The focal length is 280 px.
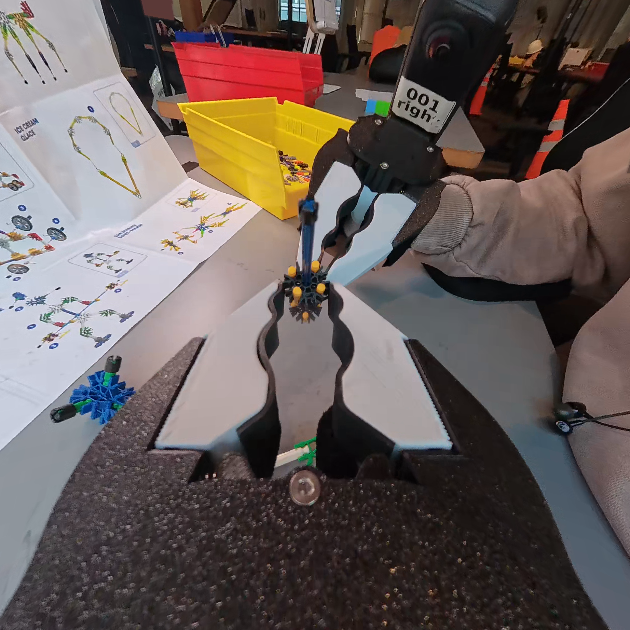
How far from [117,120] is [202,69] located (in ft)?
1.166

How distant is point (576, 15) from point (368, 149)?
6.302m

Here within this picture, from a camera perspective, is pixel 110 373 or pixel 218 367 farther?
pixel 110 373

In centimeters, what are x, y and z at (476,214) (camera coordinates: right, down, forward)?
(16.5, -10.3, 28.4)

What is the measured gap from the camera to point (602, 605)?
0.507 ft

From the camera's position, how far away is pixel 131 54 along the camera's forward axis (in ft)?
8.067

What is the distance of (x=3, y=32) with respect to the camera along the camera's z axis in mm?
256

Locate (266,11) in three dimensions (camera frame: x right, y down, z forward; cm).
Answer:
(-84.1, -527.0, 470.7)

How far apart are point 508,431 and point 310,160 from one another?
1.861ft

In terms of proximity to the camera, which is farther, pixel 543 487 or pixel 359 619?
pixel 543 487

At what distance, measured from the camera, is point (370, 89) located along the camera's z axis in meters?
1.069

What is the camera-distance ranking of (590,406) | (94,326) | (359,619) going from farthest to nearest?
(94,326) → (590,406) → (359,619)

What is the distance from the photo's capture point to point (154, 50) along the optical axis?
175.5 centimetres

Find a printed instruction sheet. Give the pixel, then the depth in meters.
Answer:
[53, 233], 0.323 meters

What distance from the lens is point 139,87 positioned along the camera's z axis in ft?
8.668

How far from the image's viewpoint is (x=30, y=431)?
0.618 ft

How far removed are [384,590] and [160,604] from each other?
1.27 inches

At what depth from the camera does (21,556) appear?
146 mm
